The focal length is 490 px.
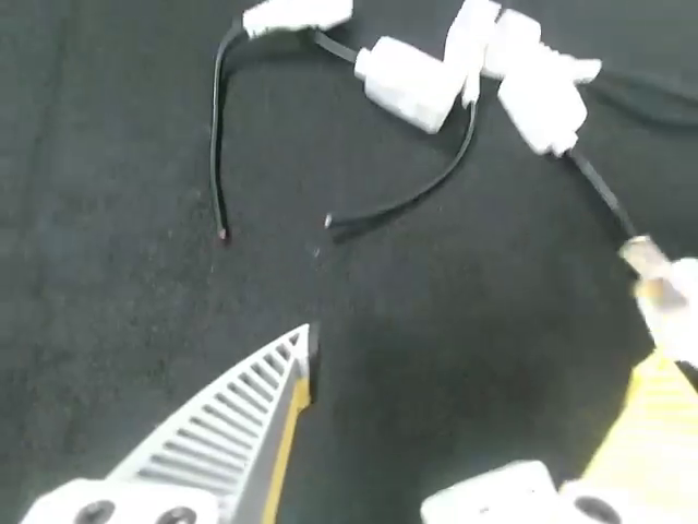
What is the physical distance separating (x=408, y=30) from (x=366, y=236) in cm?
14.9

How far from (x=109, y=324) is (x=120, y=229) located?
0.043 metres

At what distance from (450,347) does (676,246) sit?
15.6 cm

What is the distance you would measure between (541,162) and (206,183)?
0.187 metres

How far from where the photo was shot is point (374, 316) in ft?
0.747

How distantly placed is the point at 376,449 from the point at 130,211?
0.490 ft

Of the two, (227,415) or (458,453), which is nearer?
(227,415)

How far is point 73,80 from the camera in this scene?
247mm

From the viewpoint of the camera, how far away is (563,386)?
0.232 metres

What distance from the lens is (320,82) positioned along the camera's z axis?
0.278m

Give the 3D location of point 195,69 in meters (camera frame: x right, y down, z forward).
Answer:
(-0.075, -0.099, 0.265)

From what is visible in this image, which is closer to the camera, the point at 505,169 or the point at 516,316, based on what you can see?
the point at 516,316

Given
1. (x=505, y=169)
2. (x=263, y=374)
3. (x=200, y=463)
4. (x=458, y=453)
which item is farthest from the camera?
(x=505, y=169)

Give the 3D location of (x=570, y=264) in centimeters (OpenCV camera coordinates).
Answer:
(12.2, 0.5, 26.1)

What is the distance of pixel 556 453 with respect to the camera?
21.8 centimetres

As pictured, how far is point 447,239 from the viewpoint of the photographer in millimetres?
252

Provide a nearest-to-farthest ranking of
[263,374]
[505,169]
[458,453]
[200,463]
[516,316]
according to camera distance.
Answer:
[200,463]
[263,374]
[458,453]
[516,316]
[505,169]

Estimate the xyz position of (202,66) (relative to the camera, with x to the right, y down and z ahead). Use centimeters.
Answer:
(-7.2, -10.1, 26.7)

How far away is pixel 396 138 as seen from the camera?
273 millimetres

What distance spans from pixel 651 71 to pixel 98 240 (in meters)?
0.365

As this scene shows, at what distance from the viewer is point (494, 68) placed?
0.977 ft

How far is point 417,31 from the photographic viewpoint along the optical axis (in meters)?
0.311

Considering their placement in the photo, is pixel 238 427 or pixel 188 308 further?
pixel 188 308
